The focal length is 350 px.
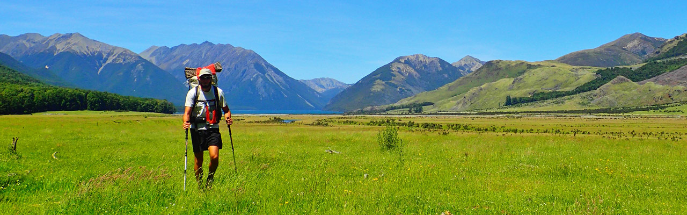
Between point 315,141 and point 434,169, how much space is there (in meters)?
15.0

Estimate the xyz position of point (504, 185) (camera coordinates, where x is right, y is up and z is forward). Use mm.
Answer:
(4497, -2162, 9820)

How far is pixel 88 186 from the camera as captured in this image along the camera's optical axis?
6648 mm

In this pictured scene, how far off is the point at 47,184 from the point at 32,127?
121ft

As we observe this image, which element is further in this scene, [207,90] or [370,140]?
[370,140]

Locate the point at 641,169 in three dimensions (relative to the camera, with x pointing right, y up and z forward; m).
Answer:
(10.83, -2.26, 12.82)

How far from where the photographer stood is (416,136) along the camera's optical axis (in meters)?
35.6

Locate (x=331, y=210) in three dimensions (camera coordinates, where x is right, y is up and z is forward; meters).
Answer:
(-0.22, -1.94, 6.64)

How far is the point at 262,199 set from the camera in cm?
718

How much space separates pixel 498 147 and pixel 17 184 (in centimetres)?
2120

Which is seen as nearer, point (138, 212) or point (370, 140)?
point (138, 212)

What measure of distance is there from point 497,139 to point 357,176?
75.2 ft

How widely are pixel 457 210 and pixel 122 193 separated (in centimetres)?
651

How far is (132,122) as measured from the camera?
62250 millimetres

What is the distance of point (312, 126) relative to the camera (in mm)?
76812

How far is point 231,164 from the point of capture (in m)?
11.8

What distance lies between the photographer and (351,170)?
1197cm

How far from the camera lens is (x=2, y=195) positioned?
21.8 feet

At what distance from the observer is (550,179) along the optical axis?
36.1 ft

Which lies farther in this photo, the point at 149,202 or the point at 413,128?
the point at 413,128

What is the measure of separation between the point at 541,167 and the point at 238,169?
10875 mm

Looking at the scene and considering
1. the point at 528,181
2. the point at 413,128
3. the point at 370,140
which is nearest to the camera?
the point at 528,181

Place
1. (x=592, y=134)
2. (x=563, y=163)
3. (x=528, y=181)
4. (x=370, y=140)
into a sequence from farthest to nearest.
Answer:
(x=592, y=134)
(x=370, y=140)
(x=563, y=163)
(x=528, y=181)
